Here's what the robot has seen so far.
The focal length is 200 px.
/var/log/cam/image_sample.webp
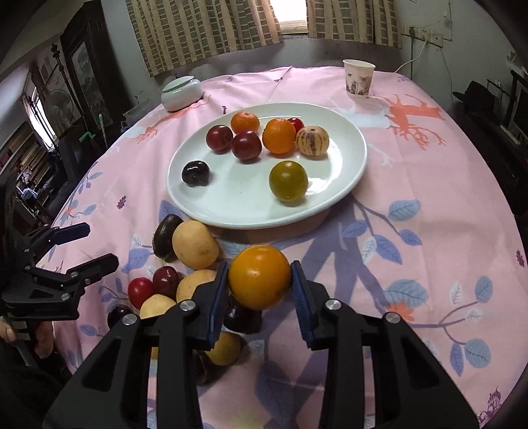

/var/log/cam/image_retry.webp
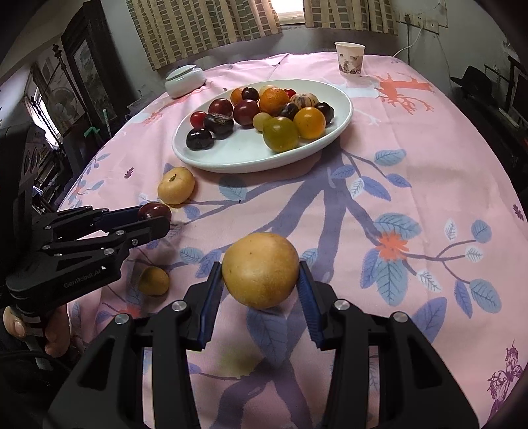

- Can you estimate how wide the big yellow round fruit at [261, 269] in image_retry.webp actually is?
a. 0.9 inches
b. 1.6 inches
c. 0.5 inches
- b
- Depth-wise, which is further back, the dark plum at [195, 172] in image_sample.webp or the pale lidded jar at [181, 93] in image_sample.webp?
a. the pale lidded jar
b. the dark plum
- a
